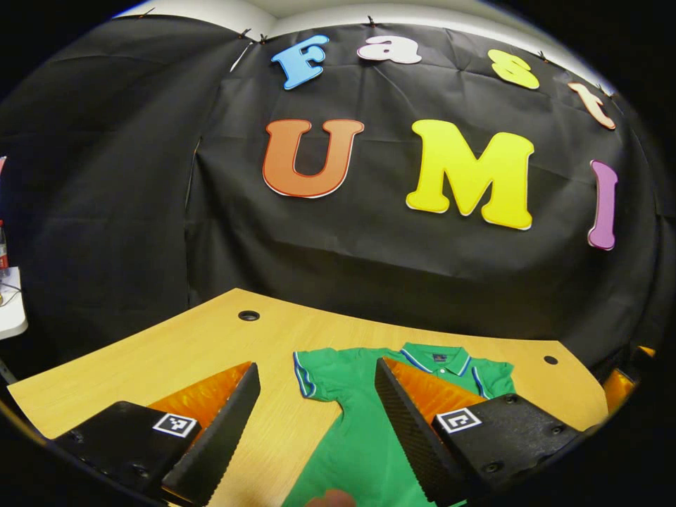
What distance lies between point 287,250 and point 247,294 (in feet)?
0.647

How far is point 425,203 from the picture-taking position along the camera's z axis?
1.757 ft

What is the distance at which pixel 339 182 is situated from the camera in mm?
590

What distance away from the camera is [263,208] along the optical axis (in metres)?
0.622

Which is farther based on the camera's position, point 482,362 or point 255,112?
point 255,112

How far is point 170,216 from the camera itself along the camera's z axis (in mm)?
593

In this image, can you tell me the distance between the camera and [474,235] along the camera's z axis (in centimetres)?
49.9

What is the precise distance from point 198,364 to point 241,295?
33.6 cm

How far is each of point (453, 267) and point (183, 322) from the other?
0.663 meters

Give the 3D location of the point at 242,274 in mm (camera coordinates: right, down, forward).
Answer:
(-308, 79, 681)

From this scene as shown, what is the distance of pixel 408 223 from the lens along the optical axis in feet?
1.820

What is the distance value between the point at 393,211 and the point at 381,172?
127 mm

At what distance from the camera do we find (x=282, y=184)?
614 mm

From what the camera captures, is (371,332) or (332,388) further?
(371,332)

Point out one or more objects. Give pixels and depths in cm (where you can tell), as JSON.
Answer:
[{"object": "green shirt", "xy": [361, 436]}, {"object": "table", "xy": [171, 351], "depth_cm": 29.5}]

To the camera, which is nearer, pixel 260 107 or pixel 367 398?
pixel 367 398

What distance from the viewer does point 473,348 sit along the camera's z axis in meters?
0.452

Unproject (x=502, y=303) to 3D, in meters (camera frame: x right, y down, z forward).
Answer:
(0.460, 0.154, 0.492)
